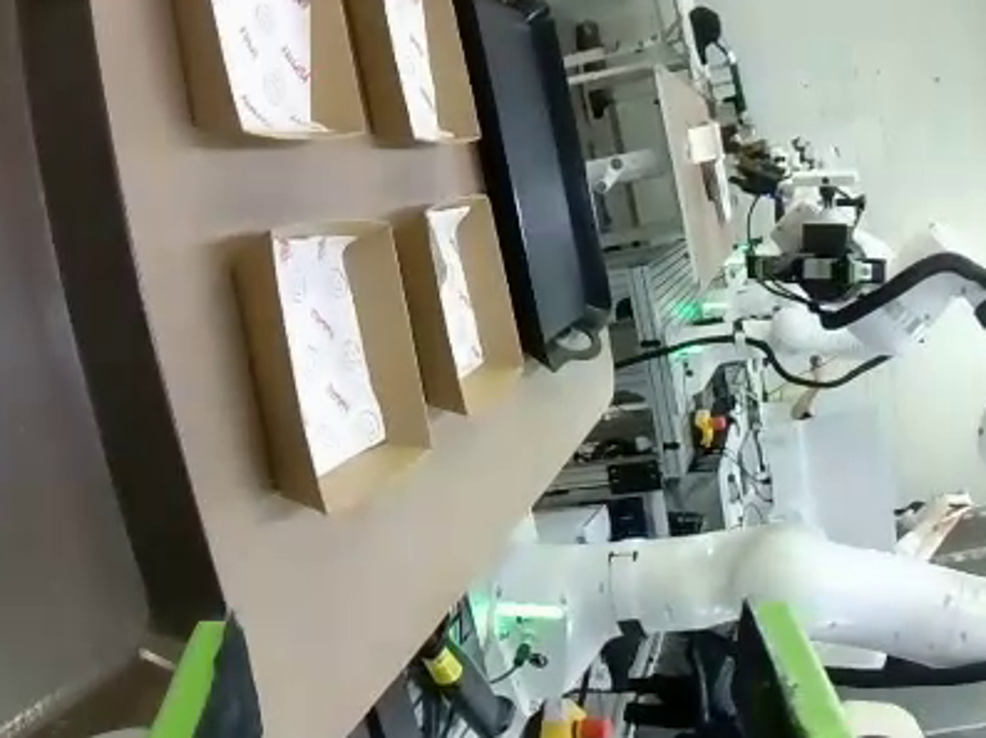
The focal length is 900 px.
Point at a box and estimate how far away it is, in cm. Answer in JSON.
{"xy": [343, 485], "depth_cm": 47.6}
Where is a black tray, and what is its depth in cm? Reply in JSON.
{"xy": [557, 200], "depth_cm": 96.8}
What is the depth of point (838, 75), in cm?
405.8
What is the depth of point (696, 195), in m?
2.464
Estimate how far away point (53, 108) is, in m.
0.315
